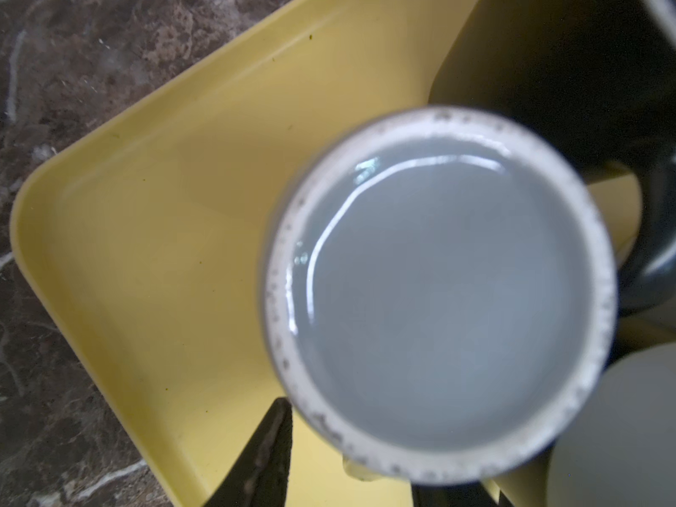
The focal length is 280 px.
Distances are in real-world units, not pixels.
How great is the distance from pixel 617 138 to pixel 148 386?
19.8 centimetres

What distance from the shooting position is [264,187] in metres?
0.142

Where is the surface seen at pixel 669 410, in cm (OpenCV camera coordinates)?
(7.1, 3.1, 5.8)

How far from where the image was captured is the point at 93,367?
5.25 inches

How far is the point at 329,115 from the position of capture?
0.462 ft

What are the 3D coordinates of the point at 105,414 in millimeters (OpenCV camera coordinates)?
(-118, 77, 150)

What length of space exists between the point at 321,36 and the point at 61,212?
0.481 feet

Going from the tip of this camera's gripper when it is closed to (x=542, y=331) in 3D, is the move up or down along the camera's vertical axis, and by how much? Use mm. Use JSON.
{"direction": "up", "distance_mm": 40}

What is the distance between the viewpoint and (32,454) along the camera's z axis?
0.495 feet

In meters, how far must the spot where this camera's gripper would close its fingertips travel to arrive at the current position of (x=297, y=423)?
0.064

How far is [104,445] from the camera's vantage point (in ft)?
0.493

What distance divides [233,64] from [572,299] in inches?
6.06

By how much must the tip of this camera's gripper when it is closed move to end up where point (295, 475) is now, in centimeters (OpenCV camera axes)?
(-2.5, 5.5, 5.2)

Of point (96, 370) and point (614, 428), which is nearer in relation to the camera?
point (614, 428)

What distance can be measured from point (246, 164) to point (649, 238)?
146mm

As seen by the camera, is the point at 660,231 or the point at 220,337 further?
the point at 220,337

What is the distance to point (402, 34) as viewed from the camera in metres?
0.139

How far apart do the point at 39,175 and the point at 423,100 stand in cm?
17.8

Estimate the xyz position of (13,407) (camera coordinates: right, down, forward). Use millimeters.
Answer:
(-164, 73, 150)

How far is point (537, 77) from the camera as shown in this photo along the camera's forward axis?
68 mm

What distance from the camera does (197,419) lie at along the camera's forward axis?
0.145 meters

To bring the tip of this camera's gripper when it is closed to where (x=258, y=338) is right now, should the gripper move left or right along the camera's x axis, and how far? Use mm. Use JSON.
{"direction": "left", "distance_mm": 43}

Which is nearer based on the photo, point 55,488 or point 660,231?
point 660,231

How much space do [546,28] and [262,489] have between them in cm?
11.6

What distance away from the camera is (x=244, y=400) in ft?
0.476
